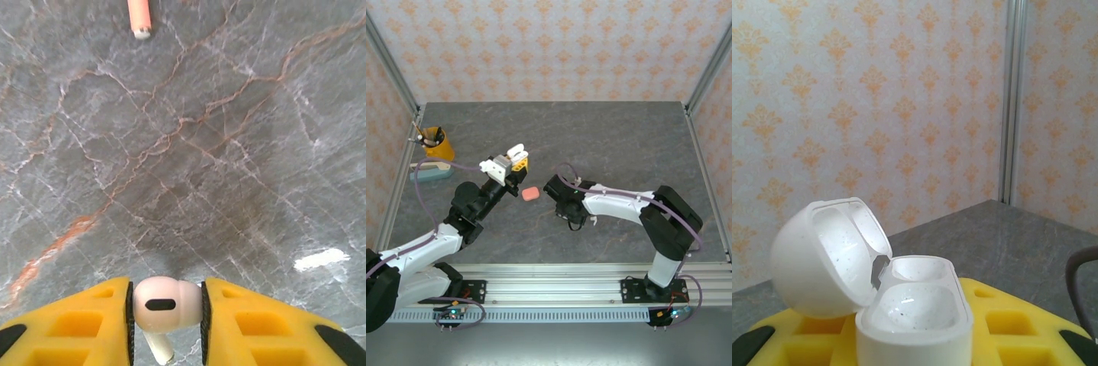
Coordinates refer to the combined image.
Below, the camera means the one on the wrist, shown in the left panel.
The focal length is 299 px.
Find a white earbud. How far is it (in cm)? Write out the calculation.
Location: (165, 303)
Edge pixels: (135, 320), (200, 320)
Apparent span = 200 - 135 = 65 px
Real span ≈ 1.9 cm
Depth = focal length · real span / apparent span = 299 · 1.9 / 65 = 8.7 cm
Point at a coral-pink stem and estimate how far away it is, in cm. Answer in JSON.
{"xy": [140, 19], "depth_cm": 9.1}
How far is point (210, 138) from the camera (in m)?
0.099
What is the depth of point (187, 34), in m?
0.094
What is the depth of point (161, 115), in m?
0.101
